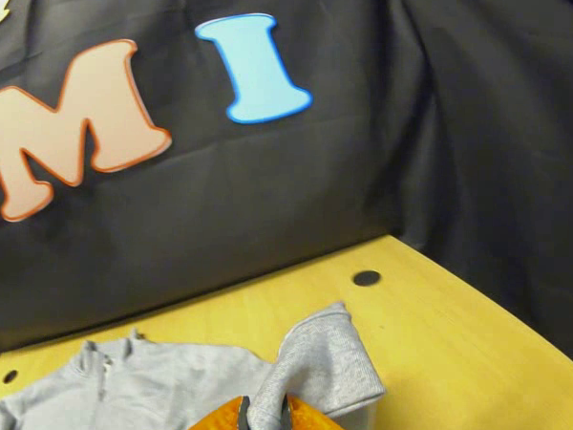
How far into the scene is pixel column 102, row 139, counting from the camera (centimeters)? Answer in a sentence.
From where the picture was taken, pixel column 102, row 139 is about 47.5 centimeters away.
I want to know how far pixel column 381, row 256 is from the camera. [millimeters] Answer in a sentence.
From the viewpoint of this photo, pixel column 381, row 256 is 619 millimeters away.
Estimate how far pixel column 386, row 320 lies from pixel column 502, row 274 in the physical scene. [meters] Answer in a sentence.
The real-world distance between pixel column 502, row 274 and pixel column 386, row 320 is approximately 0.522 meters.
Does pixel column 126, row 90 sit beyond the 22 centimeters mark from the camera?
Yes
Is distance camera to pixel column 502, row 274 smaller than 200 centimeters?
Yes
